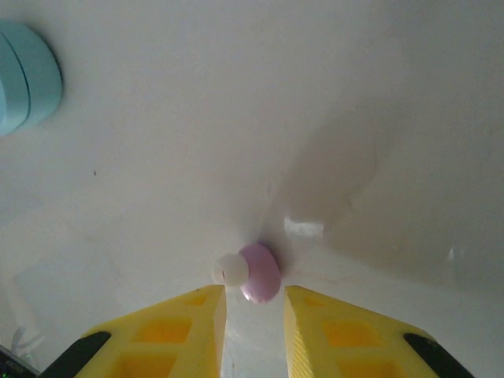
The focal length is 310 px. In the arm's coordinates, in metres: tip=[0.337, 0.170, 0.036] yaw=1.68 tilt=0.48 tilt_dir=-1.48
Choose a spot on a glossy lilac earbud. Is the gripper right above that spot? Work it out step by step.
Glossy lilac earbud: at (258, 272)
Spot straight below the gripper: (273, 272)
Offset right in the image ≈ -0.005 m
Offset up in the image ≈ 0.000 m
Image right, in the arm's axes = (cos(yaw), sin(yaw)) = (cos(1.68), sin(1.68)) = (-0.109, 0.994)
Image up, in the arm's axes = (-sin(yaw), cos(yaw)) = (-0.994, -0.109)
Move = offset right × image right + offset up × image up = -0.005 × (-0.109, 0.994) + 0.000 × (-0.994, -0.109) = (0.001, -0.005) m
Target = tip + move = (0.337, 0.170) + (0.001, -0.005) = (0.338, 0.165) m
Length of the move = √(0.001² + (-0.005)²) = 0.005 m
Lined up (within 0.02 m)? 0.005 < 0.02, so yes
